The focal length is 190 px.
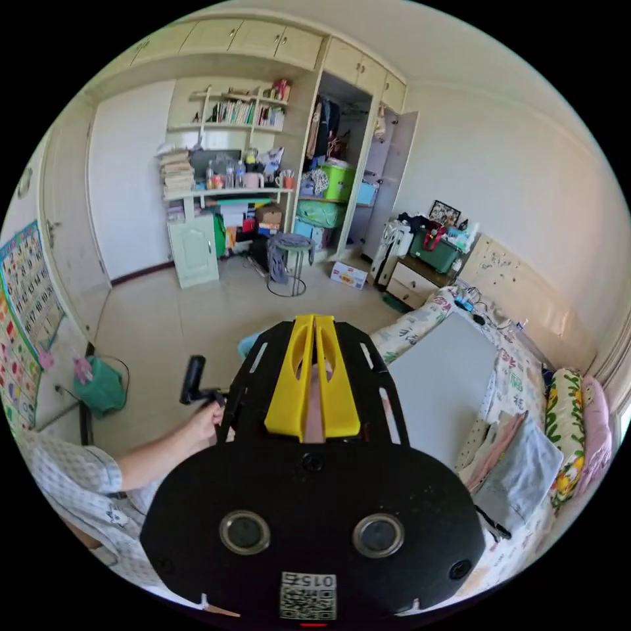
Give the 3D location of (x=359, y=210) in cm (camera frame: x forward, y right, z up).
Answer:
(237.3, 60.6, 159.2)

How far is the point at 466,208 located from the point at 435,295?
1.225 m

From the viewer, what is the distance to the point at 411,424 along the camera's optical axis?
1.831 feet

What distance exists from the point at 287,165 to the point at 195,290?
5.395 ft

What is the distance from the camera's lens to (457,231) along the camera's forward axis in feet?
4.880

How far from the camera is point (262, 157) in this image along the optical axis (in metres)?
1.520

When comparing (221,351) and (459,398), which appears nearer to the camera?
(459,398)

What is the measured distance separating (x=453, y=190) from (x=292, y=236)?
1.994 m

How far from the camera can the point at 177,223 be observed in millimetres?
1233

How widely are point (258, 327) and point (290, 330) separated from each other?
148.7 cm

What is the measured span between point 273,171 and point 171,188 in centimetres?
106.0

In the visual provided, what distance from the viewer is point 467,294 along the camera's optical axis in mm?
1423

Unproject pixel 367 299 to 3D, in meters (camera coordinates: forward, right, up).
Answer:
(2.060, 0.567, 0.241)

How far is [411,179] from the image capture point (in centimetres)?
184.9

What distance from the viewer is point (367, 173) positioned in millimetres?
2067

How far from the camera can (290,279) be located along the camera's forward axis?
210.7cm

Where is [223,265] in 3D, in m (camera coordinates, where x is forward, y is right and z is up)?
(2.120, -1.188, 0.689)

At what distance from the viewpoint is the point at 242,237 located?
2040mm

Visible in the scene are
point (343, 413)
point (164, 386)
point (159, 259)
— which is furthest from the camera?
point (159, 259)

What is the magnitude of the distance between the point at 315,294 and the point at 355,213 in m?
1.459

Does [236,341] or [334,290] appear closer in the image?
[236,341]

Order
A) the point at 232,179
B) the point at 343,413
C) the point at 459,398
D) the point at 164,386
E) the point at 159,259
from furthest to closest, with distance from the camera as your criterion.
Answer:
the point at 159,259 > the point at 232,179 > the point at 164,386 > the point at 459,398 > the point at 343,413
